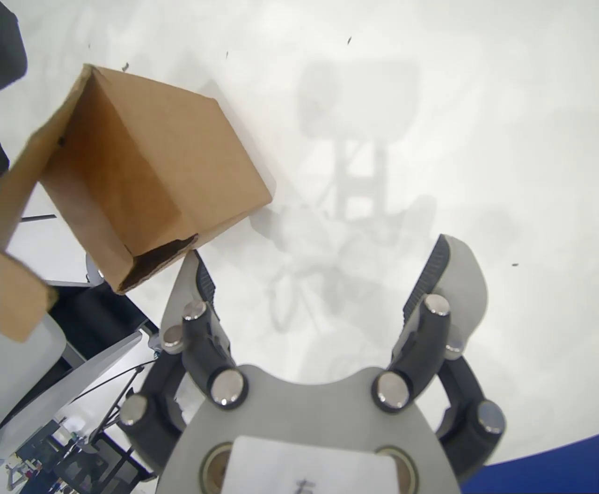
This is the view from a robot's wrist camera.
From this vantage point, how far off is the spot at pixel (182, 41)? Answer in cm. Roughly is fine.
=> 14cm
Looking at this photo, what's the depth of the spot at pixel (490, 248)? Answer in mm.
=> 136mm
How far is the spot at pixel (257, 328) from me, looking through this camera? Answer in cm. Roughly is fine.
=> 21cm
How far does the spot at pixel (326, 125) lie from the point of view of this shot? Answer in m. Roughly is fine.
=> 0.13m
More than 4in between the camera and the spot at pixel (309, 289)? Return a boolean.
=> true
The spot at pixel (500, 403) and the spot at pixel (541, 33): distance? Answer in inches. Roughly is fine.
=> 10in
